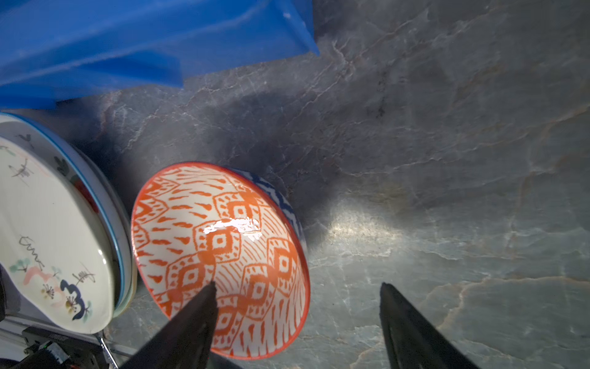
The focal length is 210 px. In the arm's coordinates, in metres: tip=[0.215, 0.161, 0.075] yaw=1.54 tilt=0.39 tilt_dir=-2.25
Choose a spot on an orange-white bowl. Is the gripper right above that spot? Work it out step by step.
Orange-white bowl: at (217, 243)
Spot straight below the gripper: (300, 284)
Error right in the image: about -0.083 m
Error up in the image: about -0.017 m (as if seen from straight overhead; perspective puts the point's pixel above the landing spot)
Image right, in the arm's axes = (cos(yaw), sin(yaw)) = (cos(1.54), sin(1.54)) = (0.031, 1.000)
Image up, in the arm's axes = (-sin(yaw), cos(yaw)) = (-1.000, 0.031)
Move = error right * image right + error up * image up = -0.083 * (0.031, 1.000) + (-0.017) * (-1.000, 0.031) = (0.014, -0.084) m
Target = tip + move = (0.215, 0.161) + (0.014, -0.084) = (0.229, 0.077) m
Distance to move = sqrt(0.014^2 + (-0.084)^2) = 0.085 m
Lined up (within 0.02 m)? 0.085 >= 0.02, so no
